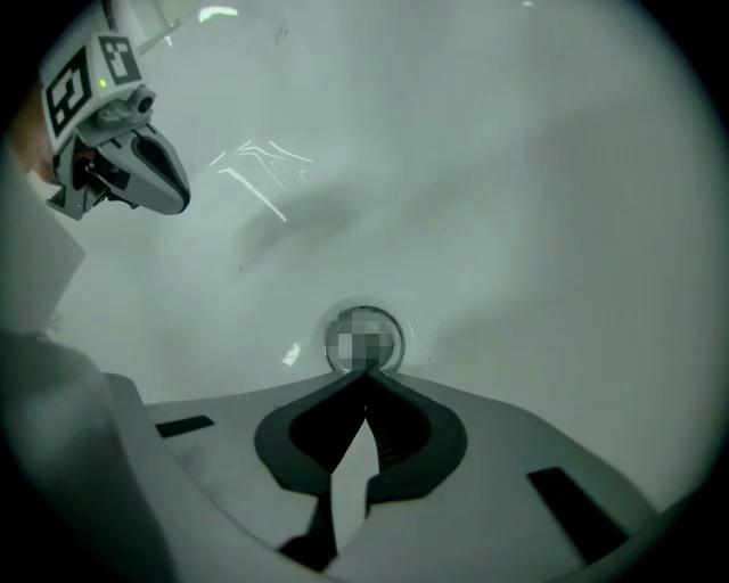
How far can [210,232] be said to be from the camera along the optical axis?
0.182m

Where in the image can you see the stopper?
(366, 338)
